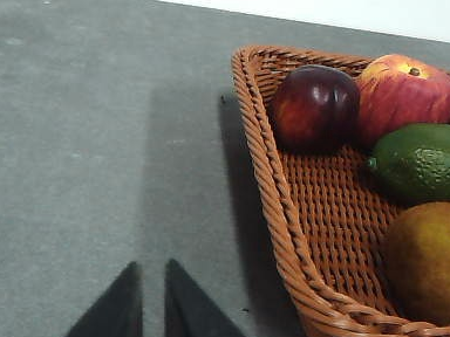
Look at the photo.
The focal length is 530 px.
From the camera's viewpoint, the farther of the wicker basket seen at (322, 307) and the dark purple fruit seen at (314, 108) is the dark purple fruit.
The estimated width of the dark purple fruit seen at (314, 108) is fifty-nine millimetres.
Between the wicker basket seen at (322, 307) and the green fruit seen at (435, 162), the distance is one hundred seventy-seven millimetres.
The picture puts the green fruit seen at (435, 162) at a depth of three hundred twenty-nine millimetres.
